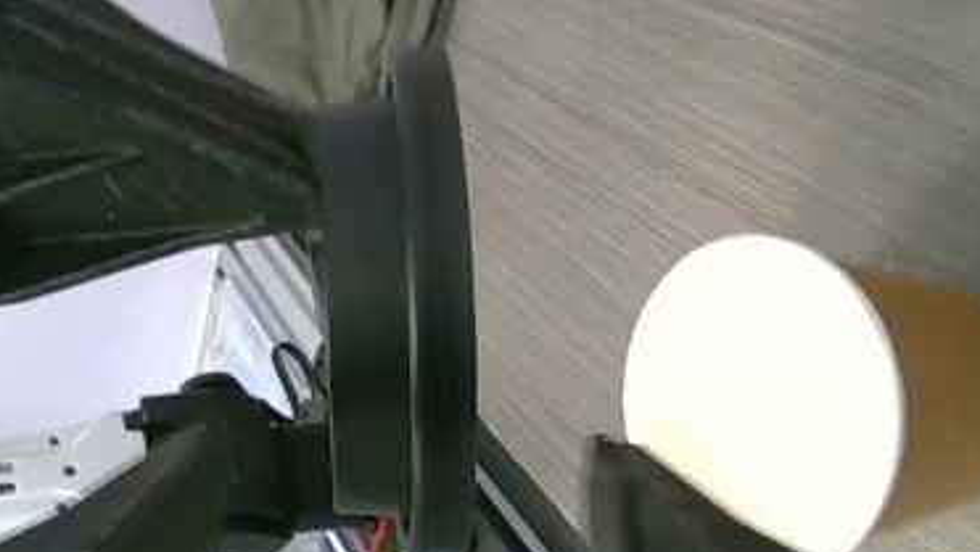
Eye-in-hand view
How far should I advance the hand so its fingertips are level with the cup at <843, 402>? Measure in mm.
60 millimeters
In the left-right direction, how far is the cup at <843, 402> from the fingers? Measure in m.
right: 0.101 meters
